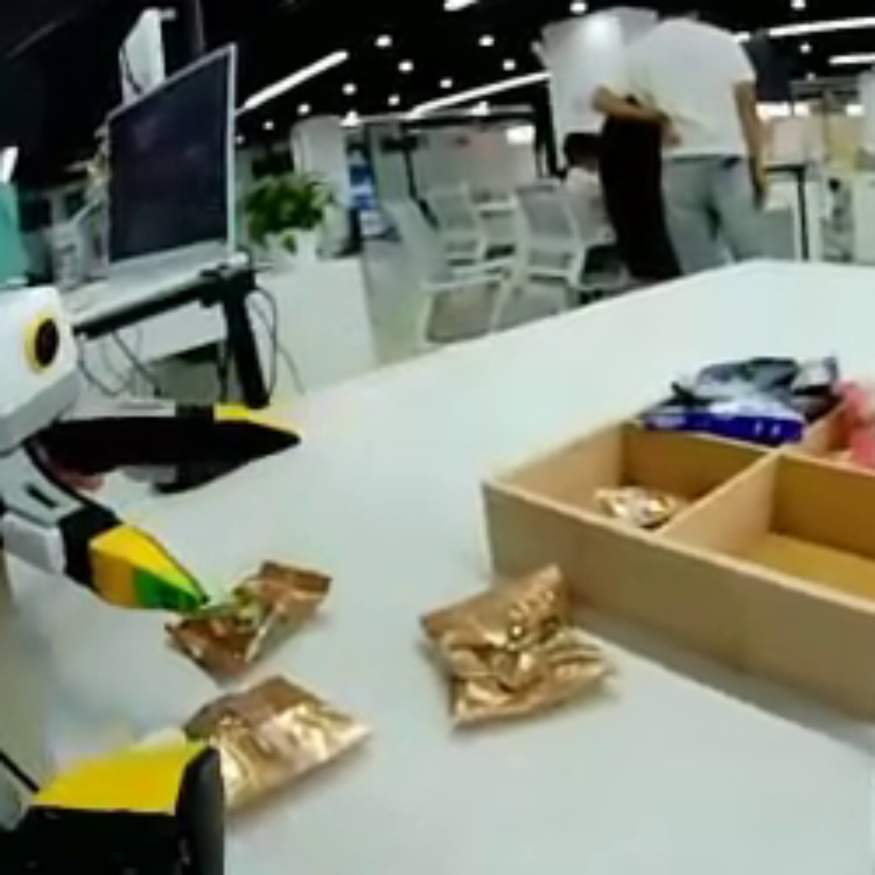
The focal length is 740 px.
Q: Which is at less depth: the monitor at (173, 145) or the brown packet at (512, 652)?
A: The brown packet
Q: Would you mind estimating how wide the brown packet at (512, 652) is in inches?
A: Around 2.1 inches
